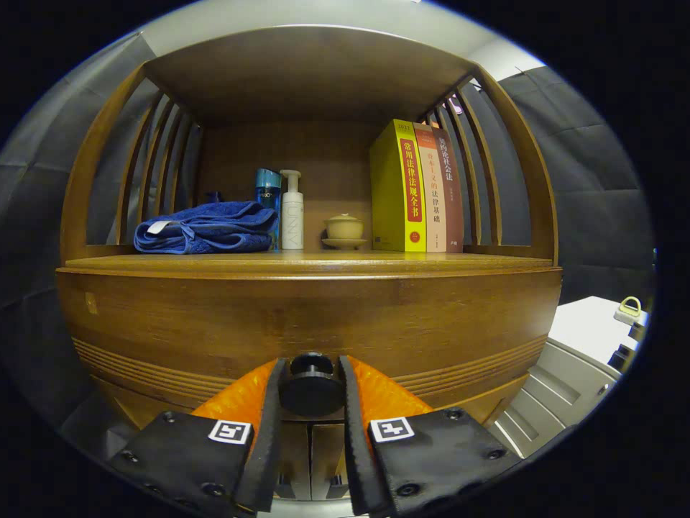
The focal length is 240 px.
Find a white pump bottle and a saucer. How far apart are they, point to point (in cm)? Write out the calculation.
White pump bottle: pixel (292, 198), depth: about 45.8 cm
Saucer: pixel (343, 243), depth: about 44.0 cm
Gap in the image plane: about 14.6 cm
Depth gap = 45.8 - 44.0 = 1.8 cm
Distance = sqrt(gap in the image plane^2 + depth gap^2) = sqrt(14.6^2 + 1.8^2) = 14.7 cm
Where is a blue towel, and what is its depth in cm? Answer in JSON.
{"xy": [225, 225], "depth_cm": 24.8}
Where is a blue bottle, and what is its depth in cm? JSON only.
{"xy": [267, 177], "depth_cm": 42.1}
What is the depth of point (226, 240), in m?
0.261
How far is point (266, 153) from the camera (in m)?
0.490
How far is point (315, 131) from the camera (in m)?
0.488
